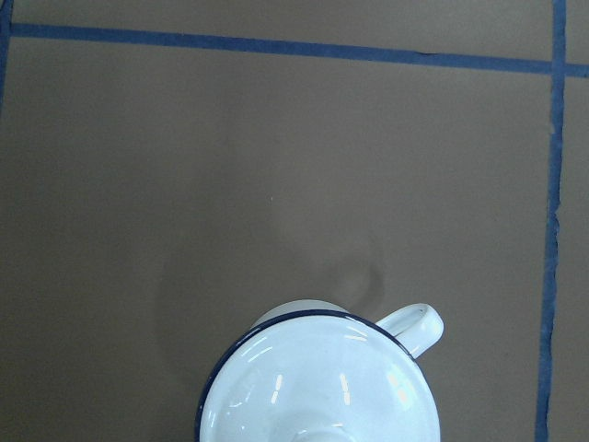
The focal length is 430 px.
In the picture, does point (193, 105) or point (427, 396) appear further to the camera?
point (193, 105)

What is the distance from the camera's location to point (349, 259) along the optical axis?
0.348 metres

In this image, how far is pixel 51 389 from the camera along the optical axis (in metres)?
0.326

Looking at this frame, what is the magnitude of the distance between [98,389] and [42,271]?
0.332 feet

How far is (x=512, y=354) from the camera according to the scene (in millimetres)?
345

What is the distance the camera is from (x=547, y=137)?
13.96 inches

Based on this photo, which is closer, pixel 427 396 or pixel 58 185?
pixel 427 396

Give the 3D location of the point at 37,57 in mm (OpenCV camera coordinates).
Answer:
(-202, -130, 335)

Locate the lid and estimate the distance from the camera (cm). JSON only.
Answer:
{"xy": [318, 386], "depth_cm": 18.3}

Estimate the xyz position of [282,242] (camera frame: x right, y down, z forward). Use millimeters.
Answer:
(-10, 15, 346)

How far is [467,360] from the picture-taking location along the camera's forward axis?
344 millimetres

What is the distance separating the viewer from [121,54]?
338 millimetres

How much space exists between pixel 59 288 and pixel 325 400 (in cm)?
24.8

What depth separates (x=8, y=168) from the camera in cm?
33.1

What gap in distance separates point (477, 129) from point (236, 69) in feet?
0.661

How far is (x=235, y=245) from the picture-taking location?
34.4 centimetres

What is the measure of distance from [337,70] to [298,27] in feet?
0.151
